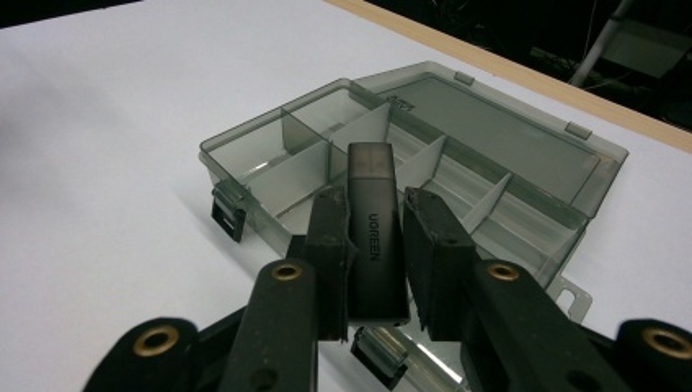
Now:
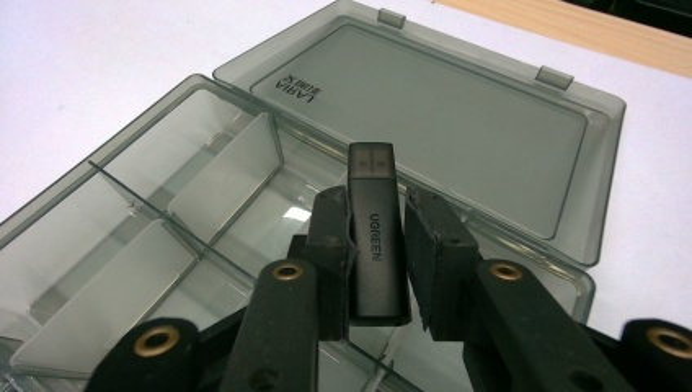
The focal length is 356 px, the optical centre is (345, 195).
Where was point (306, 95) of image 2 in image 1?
[406, 107]
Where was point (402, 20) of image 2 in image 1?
[472, 80]
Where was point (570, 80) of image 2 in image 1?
[589, 133]
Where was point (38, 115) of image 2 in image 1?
[223, 92]
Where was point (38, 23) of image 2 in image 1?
[225, 44]
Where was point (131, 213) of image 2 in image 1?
[282, 153]
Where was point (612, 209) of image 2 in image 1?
[611, 216]
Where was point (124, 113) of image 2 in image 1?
[278, 101]
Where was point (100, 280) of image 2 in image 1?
[291, 162]
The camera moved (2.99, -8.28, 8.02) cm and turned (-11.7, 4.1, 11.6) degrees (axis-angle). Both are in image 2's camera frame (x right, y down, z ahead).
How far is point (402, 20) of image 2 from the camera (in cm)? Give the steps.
Same point in image 1: (472, 80)
Lens distortion: small
Corrected for the turn = (472, 80) rotated by (11.7, -4.1, -11.6) degrees = (420, -27)
Shift in y = -27 - 20 = -47 px
Pixels from centre = -27 - 195 = -222 px
Depth = (focal length × move down - pixels from centre × move ahead) / shift = (356 × (-8.28) - (-222) × 8.02) / (-47) = (-2947.68 - (-1780.44)) / (-47) = -1167.24 / (-47) = 24.8 cm
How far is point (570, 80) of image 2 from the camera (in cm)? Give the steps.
Same point in image 1: (589, 133)
Lens distortion: small
Corrected for the turn = (589, 133) rotated by (11.7, -4.1, -11.6) degrees = (544, 11)
Shift in y = 11 - 80 = -69 px
Pixels from centre = 11 - 195 = -184 px
Depth = (focal length × move down - pixels from centre × move ahead) / shift = (356 × (-8.28) - (-184) × 8.02) / (-69) = (-2947.68 - (-1475.68)) / (-69) = -1472 / (-69) = 21.3 cm
